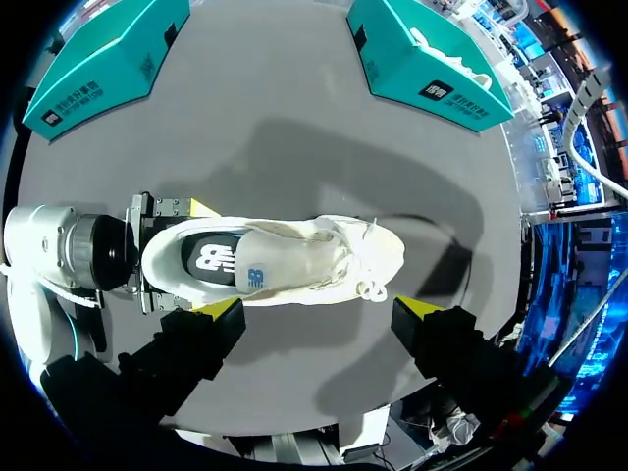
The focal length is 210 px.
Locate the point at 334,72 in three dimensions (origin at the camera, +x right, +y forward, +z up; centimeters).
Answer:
(2.8, 29.8, 27.6)

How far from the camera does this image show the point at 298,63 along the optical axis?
0.28 m

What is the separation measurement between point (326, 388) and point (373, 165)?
0.36 meters

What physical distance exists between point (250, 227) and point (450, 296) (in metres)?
0.39

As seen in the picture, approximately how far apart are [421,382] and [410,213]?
1.199ft

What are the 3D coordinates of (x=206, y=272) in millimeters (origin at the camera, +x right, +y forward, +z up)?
(-120, 197, -49)

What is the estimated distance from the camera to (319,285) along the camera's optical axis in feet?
0.62

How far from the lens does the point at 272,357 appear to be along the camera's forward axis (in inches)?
9.63

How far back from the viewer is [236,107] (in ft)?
0.83

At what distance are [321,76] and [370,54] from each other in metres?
0.11

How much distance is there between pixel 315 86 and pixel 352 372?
47.0cm

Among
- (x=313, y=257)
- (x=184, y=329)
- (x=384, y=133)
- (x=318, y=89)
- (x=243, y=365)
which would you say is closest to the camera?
(x=184, y=329)

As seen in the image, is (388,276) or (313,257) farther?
(388,276)

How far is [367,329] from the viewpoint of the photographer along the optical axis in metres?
0.28

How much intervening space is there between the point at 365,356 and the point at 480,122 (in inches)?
22.41

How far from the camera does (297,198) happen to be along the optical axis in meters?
0.27

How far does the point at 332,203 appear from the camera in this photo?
28.2 centimetres

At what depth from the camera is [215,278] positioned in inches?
7.85

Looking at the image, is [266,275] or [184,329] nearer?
[184,329]

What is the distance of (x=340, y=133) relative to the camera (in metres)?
0.29

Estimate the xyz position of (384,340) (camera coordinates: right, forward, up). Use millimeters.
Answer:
(107, 292, -188)

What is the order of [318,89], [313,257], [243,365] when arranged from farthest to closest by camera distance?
[318,89] > [243,365] > [313,257]
